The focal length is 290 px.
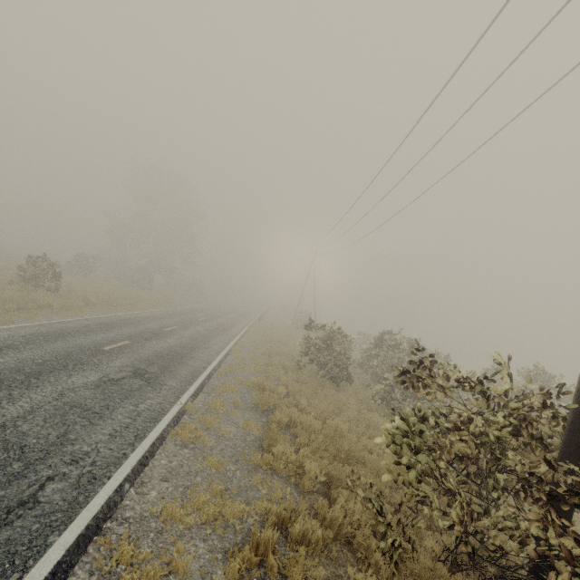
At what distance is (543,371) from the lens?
44.7 feet

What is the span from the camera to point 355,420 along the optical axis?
33.9ft

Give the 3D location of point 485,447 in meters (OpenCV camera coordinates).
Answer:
(2.84, 2.28, 4.21)

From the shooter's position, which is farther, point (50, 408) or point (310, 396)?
point (310, 396)

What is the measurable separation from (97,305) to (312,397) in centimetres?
1615

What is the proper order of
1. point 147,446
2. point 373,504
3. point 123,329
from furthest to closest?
point 123,329 > point 147,446 > point 373,504

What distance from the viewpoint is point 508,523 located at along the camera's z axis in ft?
12.8

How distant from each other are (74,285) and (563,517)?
1188 inches

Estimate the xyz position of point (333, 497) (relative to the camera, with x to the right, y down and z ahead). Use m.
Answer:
(0.89, 4.21, 5.89)

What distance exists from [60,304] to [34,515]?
53.0 feet

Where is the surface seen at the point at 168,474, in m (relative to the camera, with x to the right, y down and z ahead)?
(-2.24, 3.39, 5.33)

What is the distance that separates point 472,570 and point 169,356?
10.7 metres

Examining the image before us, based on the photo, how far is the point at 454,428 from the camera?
4.41m

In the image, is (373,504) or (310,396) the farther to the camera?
(310,396)

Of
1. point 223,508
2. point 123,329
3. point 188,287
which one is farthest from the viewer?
point 188,287

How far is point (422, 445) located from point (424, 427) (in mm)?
257

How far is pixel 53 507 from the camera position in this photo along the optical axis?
387 cm

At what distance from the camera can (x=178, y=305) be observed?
32031 mm

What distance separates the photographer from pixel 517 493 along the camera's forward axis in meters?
4.41

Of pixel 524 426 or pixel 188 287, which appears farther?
pixel 188 287

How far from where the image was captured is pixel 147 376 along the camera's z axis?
9.07m

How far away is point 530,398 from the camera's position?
4.67 meters

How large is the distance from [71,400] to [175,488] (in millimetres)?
3402
